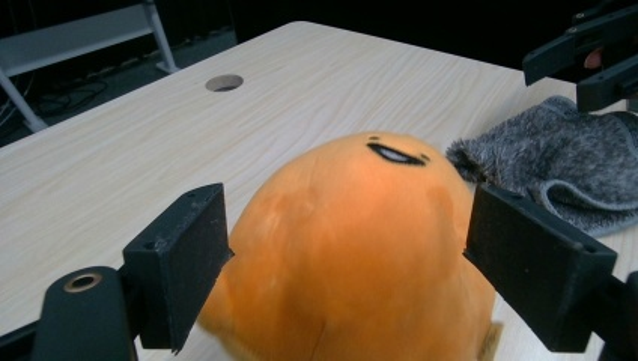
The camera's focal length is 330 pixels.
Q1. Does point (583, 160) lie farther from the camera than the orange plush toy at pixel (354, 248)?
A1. yes

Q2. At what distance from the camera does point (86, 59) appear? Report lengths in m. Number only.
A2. 1.809

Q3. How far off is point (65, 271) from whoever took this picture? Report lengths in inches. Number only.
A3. 9.0

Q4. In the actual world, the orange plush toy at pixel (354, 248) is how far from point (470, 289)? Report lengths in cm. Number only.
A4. 5.6

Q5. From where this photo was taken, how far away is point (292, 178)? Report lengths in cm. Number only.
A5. 12.3

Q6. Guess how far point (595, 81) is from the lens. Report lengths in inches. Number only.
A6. 8.1

